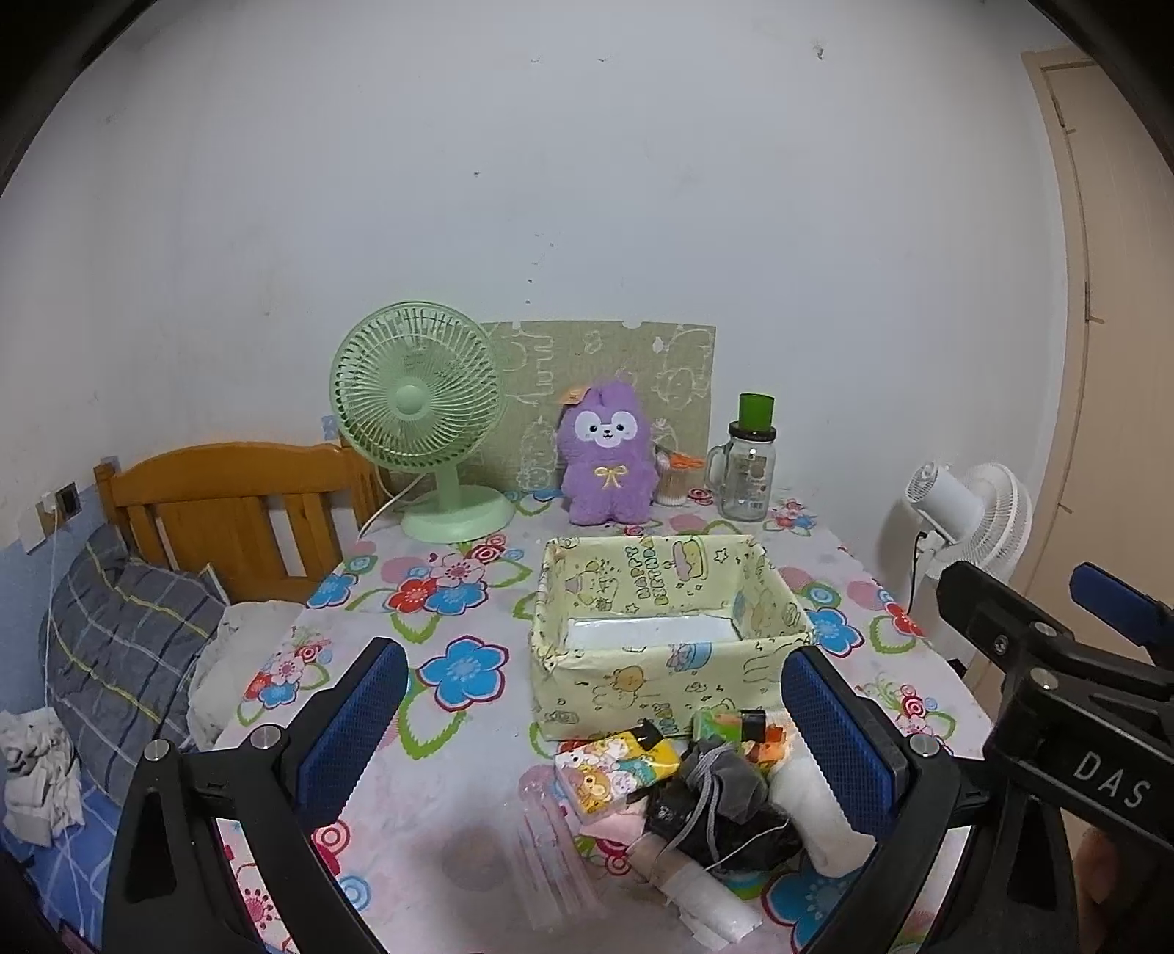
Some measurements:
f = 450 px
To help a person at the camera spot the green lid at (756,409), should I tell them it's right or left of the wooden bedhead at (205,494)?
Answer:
right
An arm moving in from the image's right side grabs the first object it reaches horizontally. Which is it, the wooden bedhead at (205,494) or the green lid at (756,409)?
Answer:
the green lid
